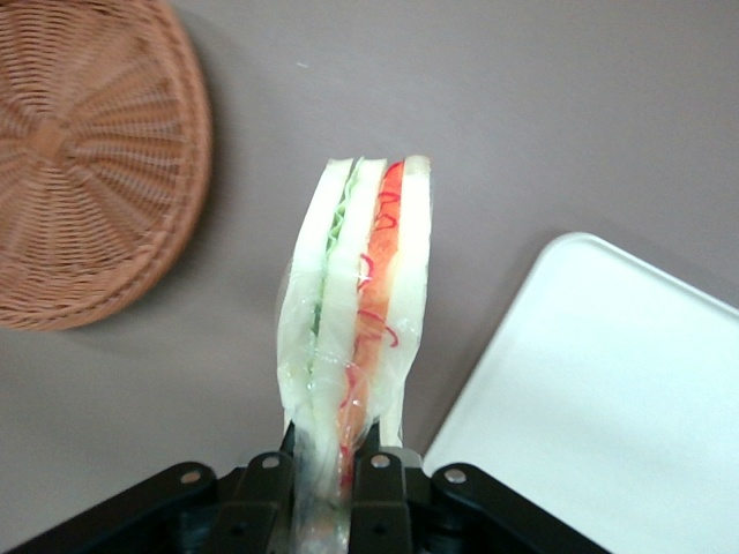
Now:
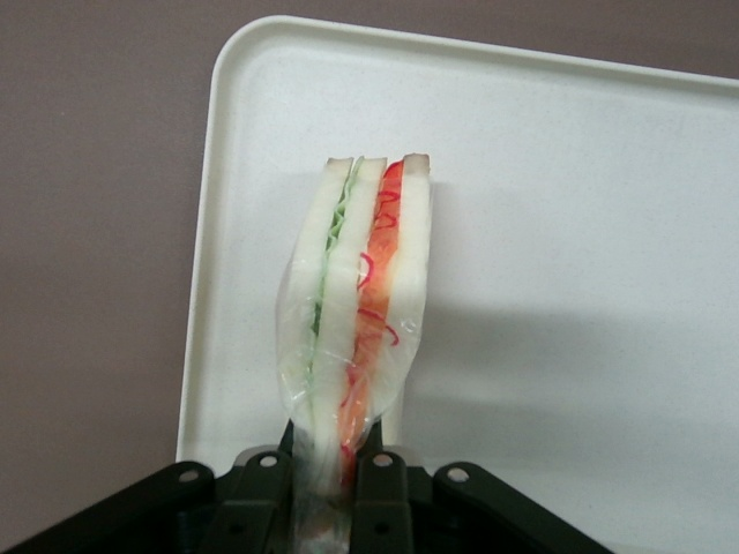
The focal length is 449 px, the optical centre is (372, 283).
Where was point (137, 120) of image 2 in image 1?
[479, 252]
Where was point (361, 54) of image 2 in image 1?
[628, 265]
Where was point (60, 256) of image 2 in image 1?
hidden
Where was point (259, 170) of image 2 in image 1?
[541, 307]
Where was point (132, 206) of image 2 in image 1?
[454, 299]
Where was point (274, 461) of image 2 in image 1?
on the gripper
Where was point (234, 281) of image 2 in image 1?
[499, 364]
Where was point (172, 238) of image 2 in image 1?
[471, 326]
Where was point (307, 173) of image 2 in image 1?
[568, 319]
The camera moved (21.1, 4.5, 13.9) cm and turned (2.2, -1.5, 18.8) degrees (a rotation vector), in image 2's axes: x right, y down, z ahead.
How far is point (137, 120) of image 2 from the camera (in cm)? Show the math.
In image 1: (479, 252)
Lens distortion: small
With the camera's turn undone = (479, 252) rotated by (-2.2, 1.5, -18.8) degrees = (478, 234)
Disparity in x = 478 − 137 = 341 px
Pixels from centre = 478 − 372 = 106 px
Depth = (focal length × move right − pixels from centre × move ahead) / disparity = (449 × 21.1 − 106 × 13.9) / 341 = (9473.9 − 1473.4) / 341 = 8000.5 / 341 = 23.5 cm
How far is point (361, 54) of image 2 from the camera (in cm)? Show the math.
In image 1: (628, 265)
Lens distortion: small
With the camera's turn undone = (628, 265) rotated by (-2.2, 1.5, -18.8) degrees = (625, 197)
Disparity in x = 625 − 361 = 264 px
Pixels from centre = 625 − 372 = 253 px
Depth = (focal length × move right − pixels from centre × move ahead) / disparity = (449 × 21.1 − 253 × 13.9) / 264 = (9473.9 − 3516.7) / 264 = 5957.2 / 264 = 22.6 cm
